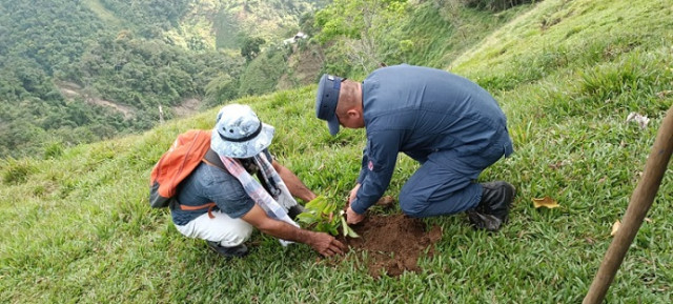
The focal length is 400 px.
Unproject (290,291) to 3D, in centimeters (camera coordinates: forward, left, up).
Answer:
(274, 32, -96)

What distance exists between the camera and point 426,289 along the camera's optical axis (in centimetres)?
244

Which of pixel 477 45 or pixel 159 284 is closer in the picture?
pixel 159 284

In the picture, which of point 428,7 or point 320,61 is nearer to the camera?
point 428,7

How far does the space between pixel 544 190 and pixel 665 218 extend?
0.67m

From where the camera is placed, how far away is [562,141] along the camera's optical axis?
123 inches

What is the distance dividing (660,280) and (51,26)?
9686 centimetres

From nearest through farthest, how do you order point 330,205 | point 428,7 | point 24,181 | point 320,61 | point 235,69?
1. point 330,205
2. point 24,181
3. point 428,7
4. point 320,61
5. point 235,69

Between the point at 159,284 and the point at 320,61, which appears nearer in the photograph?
the point at 159,284

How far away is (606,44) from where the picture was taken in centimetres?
472

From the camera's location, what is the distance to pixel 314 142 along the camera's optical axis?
4.86 meters

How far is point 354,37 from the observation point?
24125 millimetres

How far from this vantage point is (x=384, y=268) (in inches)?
103

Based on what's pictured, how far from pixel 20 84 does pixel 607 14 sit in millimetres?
62317

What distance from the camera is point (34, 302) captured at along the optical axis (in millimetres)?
3270

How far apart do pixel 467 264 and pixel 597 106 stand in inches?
77.0

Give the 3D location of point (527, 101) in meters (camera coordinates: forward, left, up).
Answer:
(3.93, -1.89, 0.50)

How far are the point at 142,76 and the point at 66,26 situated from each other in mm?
29071

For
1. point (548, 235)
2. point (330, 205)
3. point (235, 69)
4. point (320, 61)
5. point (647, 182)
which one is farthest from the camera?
point (235, 69)

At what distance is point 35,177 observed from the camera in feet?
20.2

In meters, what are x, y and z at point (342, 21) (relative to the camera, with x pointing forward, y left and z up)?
(22.91, -0.33, 7.52)

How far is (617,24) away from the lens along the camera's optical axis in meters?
6.39

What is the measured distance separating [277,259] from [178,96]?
64327mm
